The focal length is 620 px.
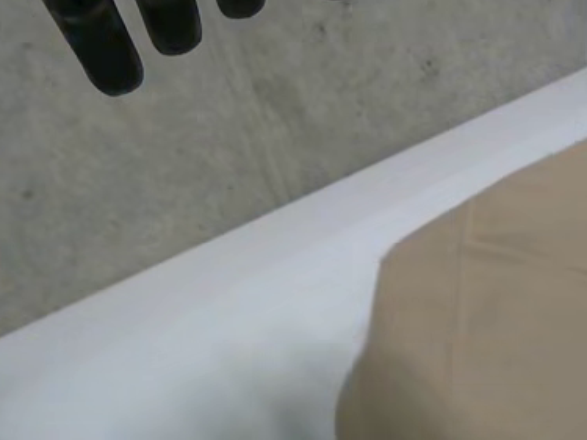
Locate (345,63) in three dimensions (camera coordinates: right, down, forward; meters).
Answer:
(0.054, -0.161, 0.631)

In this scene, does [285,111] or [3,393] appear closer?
[3,393]

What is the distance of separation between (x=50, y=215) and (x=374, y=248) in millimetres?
301

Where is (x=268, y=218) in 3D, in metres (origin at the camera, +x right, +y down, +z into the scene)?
(-0.023, -0.001, 0.590)

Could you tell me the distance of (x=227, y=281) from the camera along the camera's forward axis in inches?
17.11

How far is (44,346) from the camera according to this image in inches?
18.02

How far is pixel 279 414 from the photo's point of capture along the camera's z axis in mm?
238

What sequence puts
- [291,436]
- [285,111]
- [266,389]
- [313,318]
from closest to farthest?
[291,436]
[266,389]
[313,318]
[285,111]

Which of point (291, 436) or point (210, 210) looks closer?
point (291, 436)

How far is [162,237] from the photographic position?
57.8 cm

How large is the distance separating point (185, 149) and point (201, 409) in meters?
0.350

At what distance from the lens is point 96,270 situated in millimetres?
559

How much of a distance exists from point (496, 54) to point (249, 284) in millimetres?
462

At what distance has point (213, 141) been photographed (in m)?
0.587

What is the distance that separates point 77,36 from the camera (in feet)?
0.452

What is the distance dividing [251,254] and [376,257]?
145 mm

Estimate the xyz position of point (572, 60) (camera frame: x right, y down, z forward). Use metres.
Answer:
(0.354, -0.204, 0.749)

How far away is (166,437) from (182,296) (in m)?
0.195

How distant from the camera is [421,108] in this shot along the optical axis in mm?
670

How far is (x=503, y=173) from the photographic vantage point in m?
0.432

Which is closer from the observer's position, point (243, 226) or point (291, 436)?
point (291, 436)

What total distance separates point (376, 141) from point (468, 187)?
0.767 feet

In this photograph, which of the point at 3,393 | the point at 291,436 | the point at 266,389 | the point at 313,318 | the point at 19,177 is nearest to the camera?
the point at 291,436
